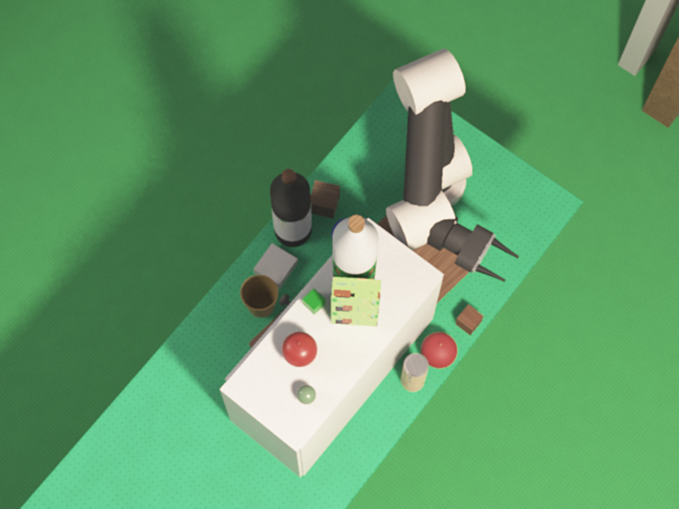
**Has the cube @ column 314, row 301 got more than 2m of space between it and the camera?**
Yes

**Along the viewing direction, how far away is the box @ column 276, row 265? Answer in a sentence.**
The z-distance from the camera to the box @ column 276, row 265 is 2.87m.

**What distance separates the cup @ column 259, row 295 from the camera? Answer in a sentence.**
The cup @ column 259, row 295 lies at roughly 2.87m from the camera.

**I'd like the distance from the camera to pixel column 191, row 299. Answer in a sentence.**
The estimated depth of pixel column 191, row 299 from the camera is 3.51m.

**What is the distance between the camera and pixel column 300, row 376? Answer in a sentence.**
Looking through the camera, pixel column 300, row 376 is about 2.52m away.

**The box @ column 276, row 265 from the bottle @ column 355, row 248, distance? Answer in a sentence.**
Going straight from the box @ column 276, row 265 to the bottle @ column 355, row 248 covers 0.56m.

